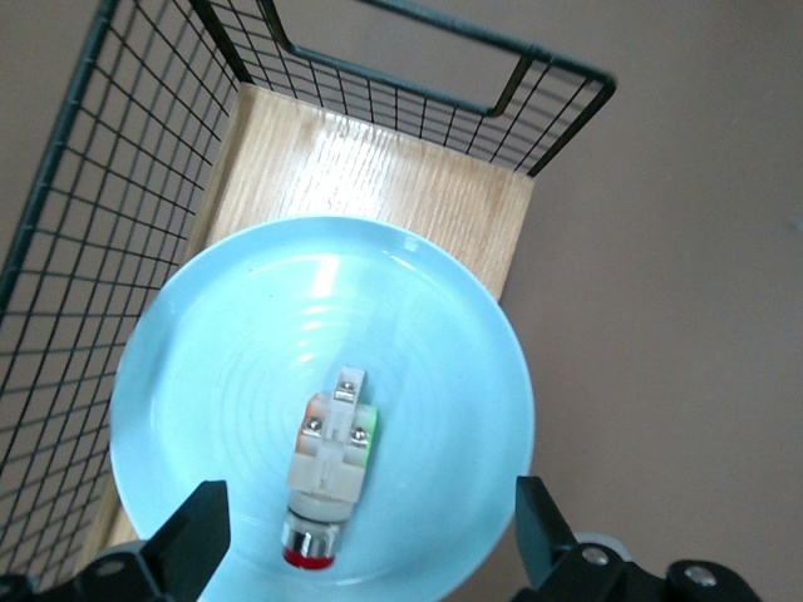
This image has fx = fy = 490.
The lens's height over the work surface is 408 mm.
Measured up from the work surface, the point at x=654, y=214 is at 0 mm.
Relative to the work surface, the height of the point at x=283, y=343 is 169 mm.
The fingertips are 241 mm off the work surface.
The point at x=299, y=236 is 180 mm above the work surface.
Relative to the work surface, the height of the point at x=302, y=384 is 168 mm.
